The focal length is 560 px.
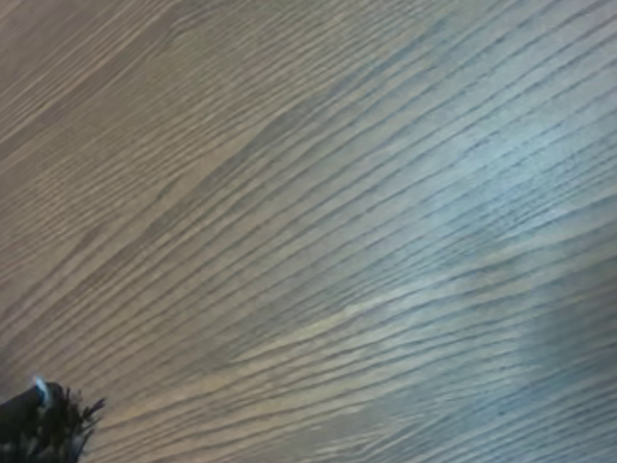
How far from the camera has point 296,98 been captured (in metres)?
0.33

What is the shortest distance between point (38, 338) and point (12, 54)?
207mm

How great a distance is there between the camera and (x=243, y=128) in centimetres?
34.5

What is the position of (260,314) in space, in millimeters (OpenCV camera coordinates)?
(-28, 49, 343)

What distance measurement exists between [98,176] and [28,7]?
0.462 ft

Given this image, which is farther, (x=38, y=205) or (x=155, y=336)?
(x=38, y=205)

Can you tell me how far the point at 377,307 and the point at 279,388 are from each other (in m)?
0.08

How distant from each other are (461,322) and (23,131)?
0.34m

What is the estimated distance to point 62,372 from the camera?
0.41 metres

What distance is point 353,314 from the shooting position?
31.7cm

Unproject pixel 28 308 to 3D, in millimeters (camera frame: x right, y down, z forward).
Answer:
(-200, 55, 422)

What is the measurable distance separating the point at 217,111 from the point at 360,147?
0.10m

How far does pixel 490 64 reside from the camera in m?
0.28

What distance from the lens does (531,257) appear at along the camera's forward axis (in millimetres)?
276

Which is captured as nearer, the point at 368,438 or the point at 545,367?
the point at 545,367

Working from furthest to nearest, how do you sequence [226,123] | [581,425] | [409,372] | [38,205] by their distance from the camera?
[38,205] > [226,123] > [409,372] > [581,425]

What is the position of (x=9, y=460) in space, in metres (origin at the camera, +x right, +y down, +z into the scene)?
(-0.039, 0.030, 0.078)

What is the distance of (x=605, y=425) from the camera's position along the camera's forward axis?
10.37 inches

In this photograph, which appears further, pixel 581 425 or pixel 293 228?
pixel 293 228

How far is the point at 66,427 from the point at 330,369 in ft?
0.80

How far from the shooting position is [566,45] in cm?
26.5

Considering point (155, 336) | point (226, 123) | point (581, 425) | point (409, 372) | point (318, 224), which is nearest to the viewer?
point (581, 425)

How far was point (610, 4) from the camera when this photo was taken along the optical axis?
256 millimetres
